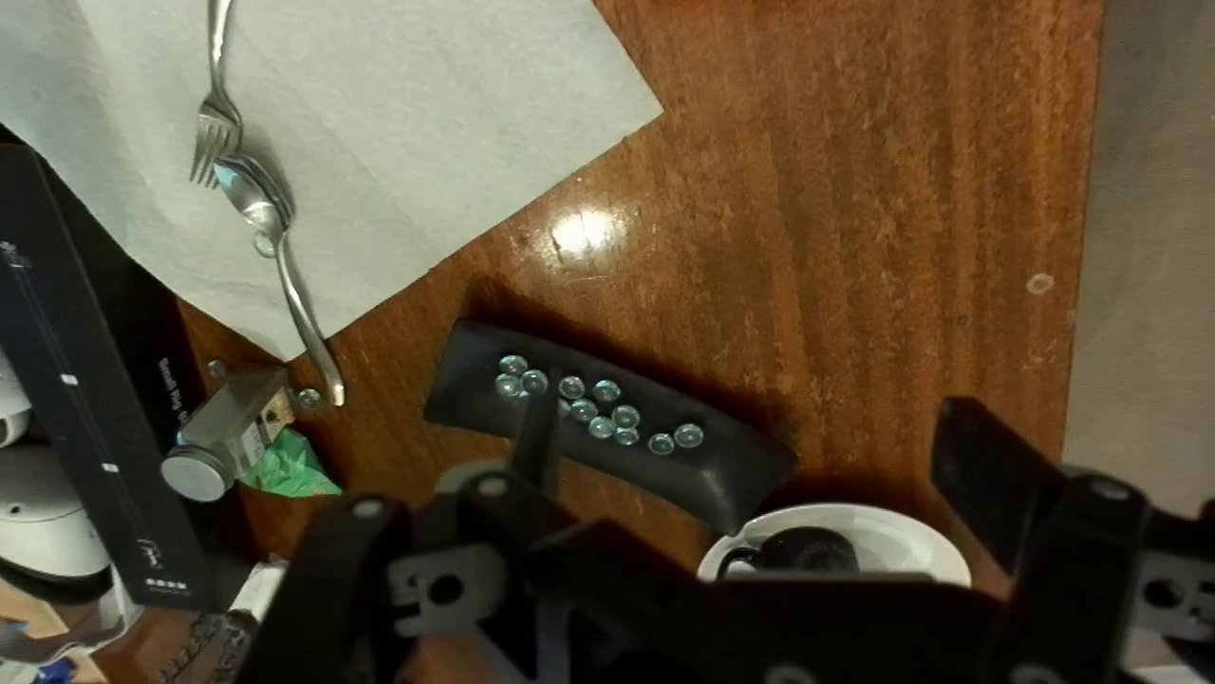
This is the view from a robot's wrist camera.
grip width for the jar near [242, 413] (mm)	55
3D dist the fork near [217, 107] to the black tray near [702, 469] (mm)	396
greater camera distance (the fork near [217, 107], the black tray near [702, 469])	black tray
